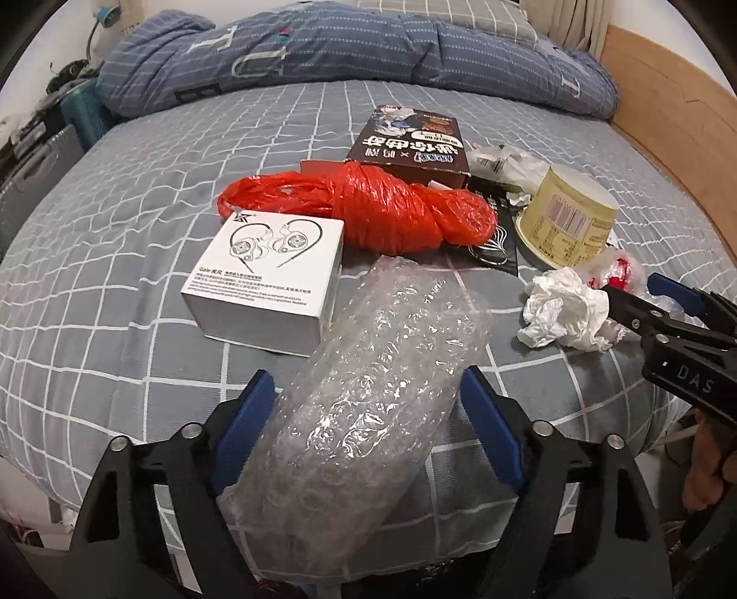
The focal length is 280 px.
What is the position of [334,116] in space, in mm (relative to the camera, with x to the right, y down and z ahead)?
(-49, -287, 369)

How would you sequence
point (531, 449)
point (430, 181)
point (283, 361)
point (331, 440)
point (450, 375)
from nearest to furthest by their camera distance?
point (531, 449) < point (331, 440) < point (450, 375) < point (283, 361) < point (430, 181)

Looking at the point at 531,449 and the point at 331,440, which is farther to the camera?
the point at 331,440

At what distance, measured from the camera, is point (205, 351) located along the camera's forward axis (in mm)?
134

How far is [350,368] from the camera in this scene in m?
0.114

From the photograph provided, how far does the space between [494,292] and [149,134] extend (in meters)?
0.718

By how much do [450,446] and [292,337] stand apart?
0.090 metres

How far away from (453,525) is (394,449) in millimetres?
61

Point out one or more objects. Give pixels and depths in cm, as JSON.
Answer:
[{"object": "bubble wrap", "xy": [378, 383], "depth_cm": 11.1}]

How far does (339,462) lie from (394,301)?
7.5 cm

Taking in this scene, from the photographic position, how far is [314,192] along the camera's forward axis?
0.156 metres

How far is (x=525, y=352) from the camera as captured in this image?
0.142 meters

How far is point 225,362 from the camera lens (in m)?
0.133

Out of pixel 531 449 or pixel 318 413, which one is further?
pixel 318 413

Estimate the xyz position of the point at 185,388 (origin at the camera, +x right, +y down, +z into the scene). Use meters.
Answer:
(-0.093, 0.044, 0.120)

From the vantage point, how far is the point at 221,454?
65 mm

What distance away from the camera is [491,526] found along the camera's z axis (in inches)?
4.01

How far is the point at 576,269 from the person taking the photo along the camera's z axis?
16.4cm
